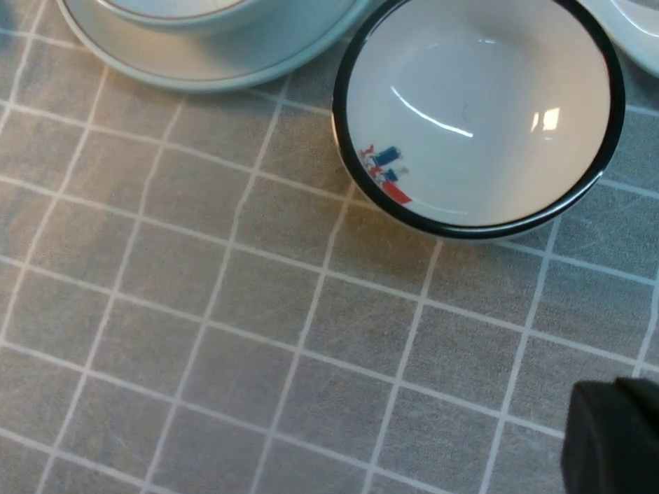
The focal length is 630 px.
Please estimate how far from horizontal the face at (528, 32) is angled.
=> Roughly 64 degrees.
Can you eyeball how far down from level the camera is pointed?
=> Roughly 74 degrees.
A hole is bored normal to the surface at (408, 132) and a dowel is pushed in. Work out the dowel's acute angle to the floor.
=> Roughly 67 degrees.
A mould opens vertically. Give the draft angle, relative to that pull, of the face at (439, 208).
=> Roughly 38 degrees.
